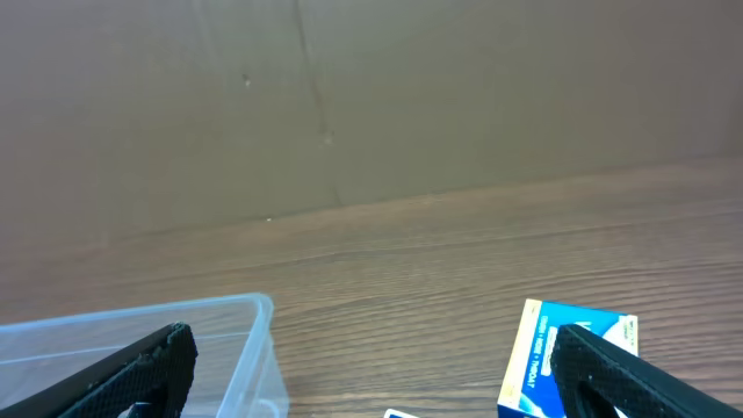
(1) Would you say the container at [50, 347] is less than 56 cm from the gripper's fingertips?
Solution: Yes
